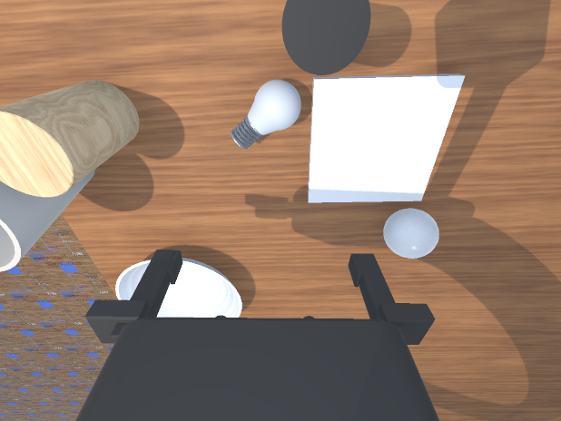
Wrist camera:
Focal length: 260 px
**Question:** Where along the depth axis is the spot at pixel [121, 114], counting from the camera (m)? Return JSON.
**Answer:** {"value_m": 0.172}

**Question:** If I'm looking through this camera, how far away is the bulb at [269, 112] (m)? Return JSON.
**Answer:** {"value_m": 0.161}

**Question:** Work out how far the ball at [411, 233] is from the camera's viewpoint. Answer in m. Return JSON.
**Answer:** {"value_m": 0.207}

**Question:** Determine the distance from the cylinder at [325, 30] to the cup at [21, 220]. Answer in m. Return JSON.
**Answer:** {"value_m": 0.180}

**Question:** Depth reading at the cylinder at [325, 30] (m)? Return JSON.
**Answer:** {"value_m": 0.087}

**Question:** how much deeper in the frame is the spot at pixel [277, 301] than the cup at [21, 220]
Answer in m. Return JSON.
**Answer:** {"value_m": 0.176}

